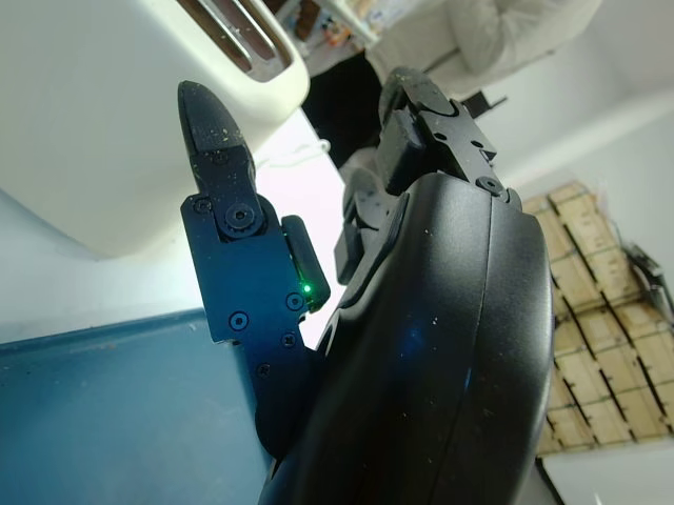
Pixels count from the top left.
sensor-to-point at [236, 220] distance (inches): 2.9
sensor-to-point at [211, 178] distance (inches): 3.1
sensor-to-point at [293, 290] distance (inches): 2.8
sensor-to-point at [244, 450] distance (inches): 8.8
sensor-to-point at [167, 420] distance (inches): 7.6
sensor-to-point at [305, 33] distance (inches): 89.1
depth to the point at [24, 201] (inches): 6.8
